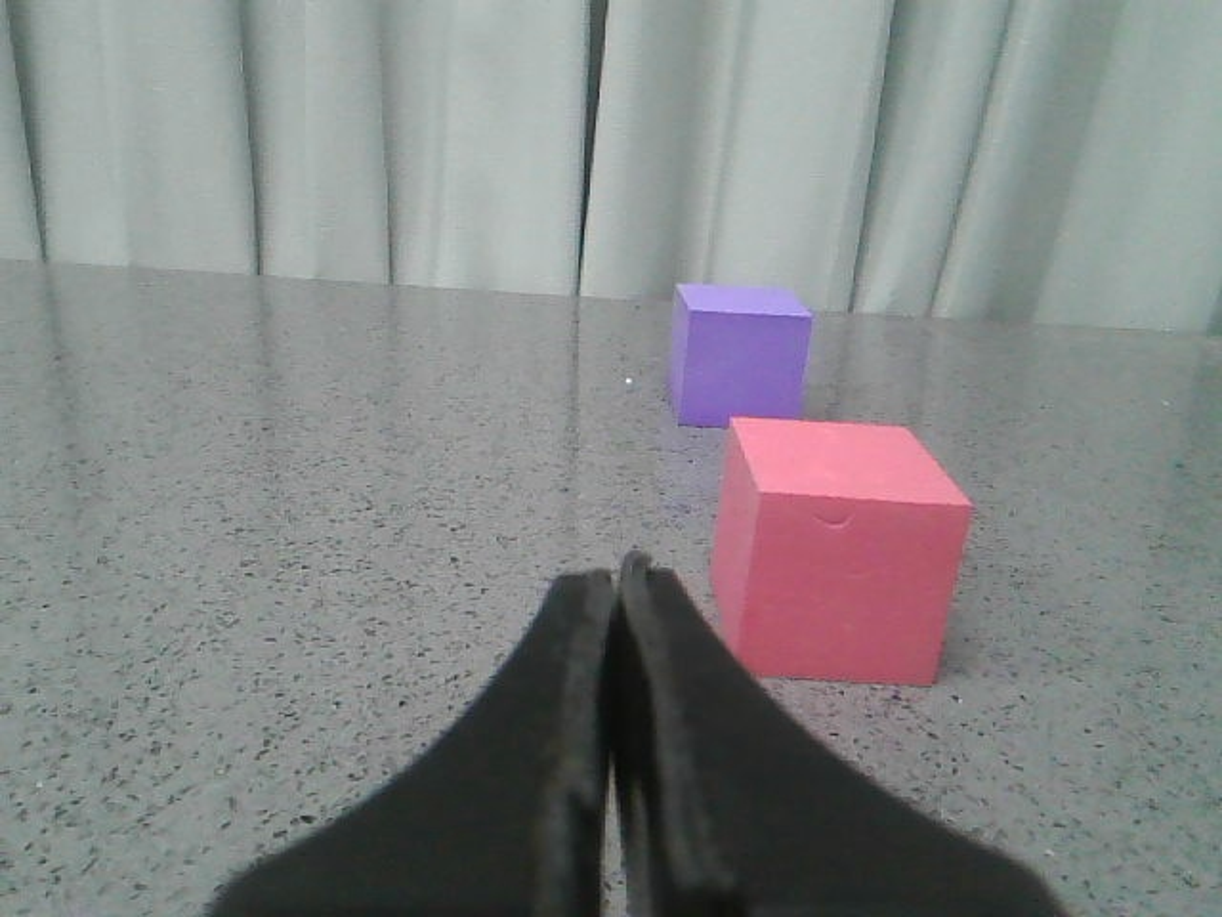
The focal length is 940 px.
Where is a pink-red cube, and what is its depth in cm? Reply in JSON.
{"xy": [842, 520], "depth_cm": 26.4}
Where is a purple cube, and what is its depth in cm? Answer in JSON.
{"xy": [739, 339], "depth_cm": 45.9}
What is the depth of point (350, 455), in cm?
40.7
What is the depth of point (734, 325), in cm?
45.7
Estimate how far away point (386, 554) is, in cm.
33.0
